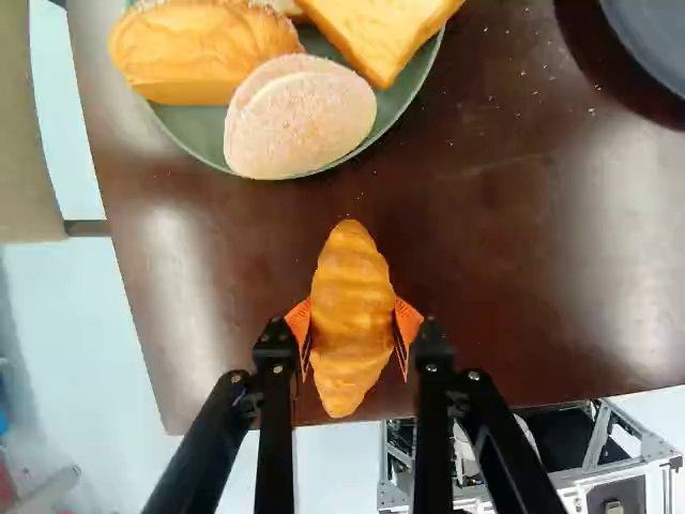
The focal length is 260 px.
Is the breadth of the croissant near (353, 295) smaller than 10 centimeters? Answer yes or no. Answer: yes
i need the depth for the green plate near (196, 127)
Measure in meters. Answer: about 0.217 meters
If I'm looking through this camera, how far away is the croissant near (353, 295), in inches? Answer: about 6.2 inches
